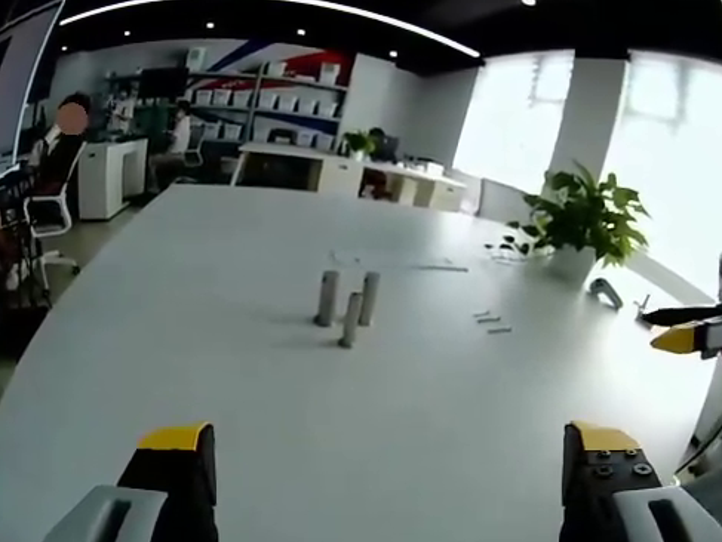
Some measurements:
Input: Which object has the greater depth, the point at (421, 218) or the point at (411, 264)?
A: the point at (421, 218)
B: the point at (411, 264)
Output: A: the point at (421, 218)
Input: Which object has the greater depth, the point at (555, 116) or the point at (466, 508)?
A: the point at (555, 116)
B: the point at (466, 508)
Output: A: the point at (555, 116)
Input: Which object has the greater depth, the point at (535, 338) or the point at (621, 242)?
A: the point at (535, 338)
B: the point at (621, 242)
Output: B: the point at (621, 242)
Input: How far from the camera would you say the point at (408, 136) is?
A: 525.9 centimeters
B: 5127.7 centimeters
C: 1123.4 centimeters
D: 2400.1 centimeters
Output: A: 525.9 centimeters
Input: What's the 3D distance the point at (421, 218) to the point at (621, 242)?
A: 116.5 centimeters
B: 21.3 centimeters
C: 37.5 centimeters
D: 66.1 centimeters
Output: D: 66.1 centimeters
